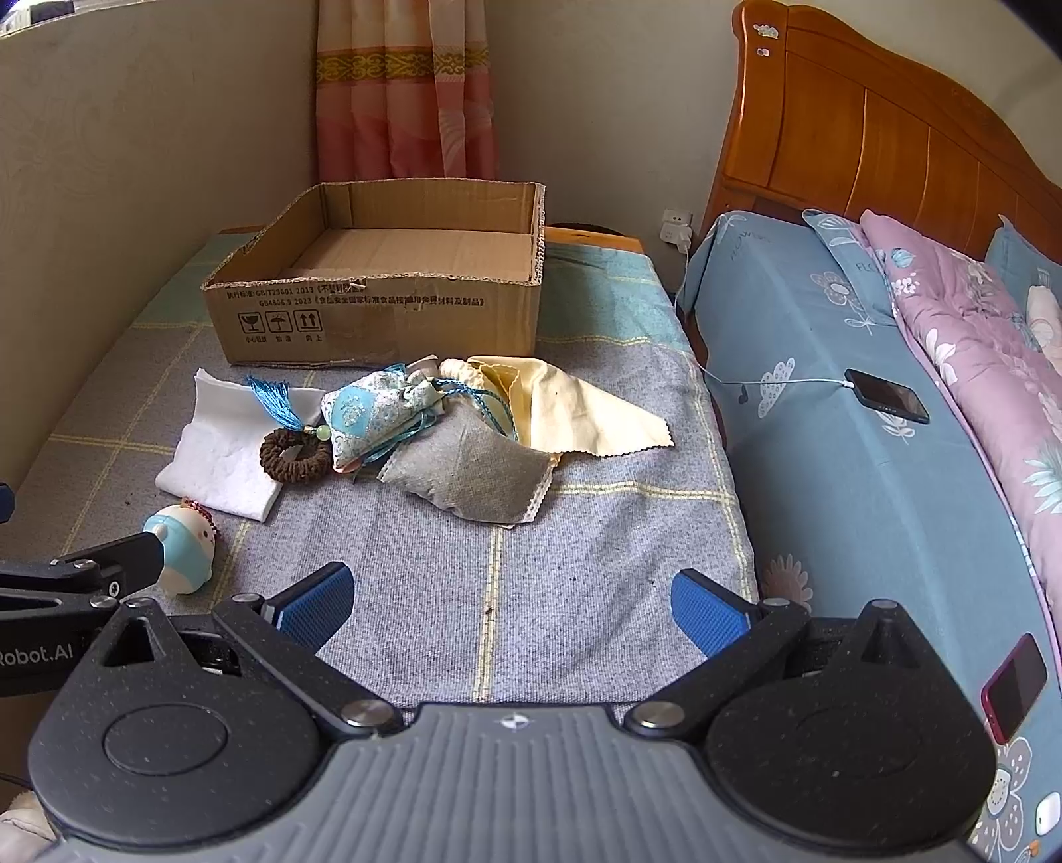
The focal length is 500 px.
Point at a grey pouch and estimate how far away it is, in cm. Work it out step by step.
Position in the image: (477, 474)
Edge pixels: (414, 437), (543, 497)
Size in pixels = sqrt((543 - 414)**2 + (497 - 437)**2) = 142 px
Real size ~ 8.4 cm
Distance = focal length * real size / size in pixels = 500 * 8.4 / 142 = 29.6 cm
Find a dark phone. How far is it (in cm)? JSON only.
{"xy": [887, 397], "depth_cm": 59.1}
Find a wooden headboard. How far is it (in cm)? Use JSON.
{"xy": [838, 124], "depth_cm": 83.9}
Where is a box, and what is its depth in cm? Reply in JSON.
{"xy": [363, 280], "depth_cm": 30.5}
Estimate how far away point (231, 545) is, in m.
0.259
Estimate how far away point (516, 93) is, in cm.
102.5
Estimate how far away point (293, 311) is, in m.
0.322
